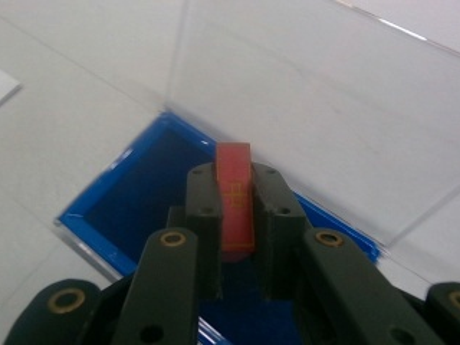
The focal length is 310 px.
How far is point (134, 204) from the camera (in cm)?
15.4
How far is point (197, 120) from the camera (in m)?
0.196
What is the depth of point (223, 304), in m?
0.135
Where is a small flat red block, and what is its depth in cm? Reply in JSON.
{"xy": [233, 194], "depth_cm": 9.4}
